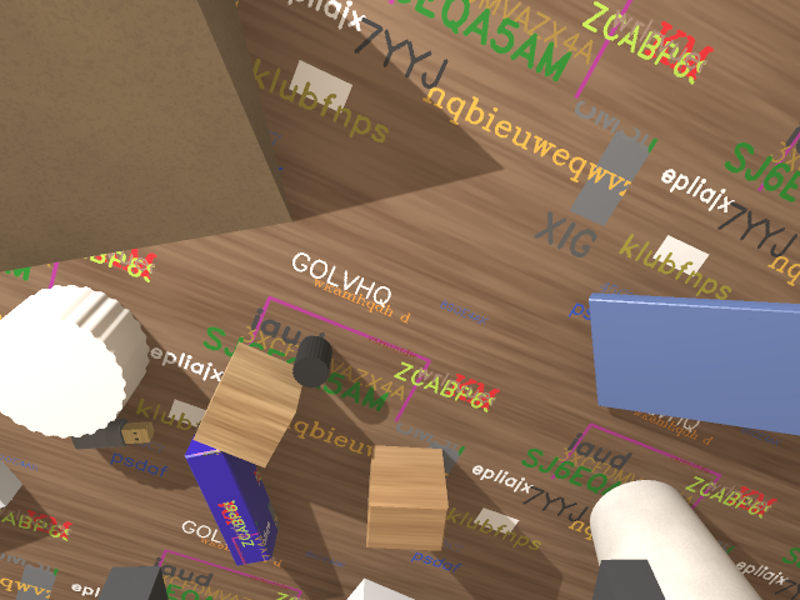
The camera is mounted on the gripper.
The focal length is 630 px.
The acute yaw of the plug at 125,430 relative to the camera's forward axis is 87°.
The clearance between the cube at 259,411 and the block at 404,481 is 5 cm.
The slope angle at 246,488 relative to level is 88°.
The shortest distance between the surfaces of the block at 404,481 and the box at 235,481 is 5 cm.
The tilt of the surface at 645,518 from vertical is 6°.
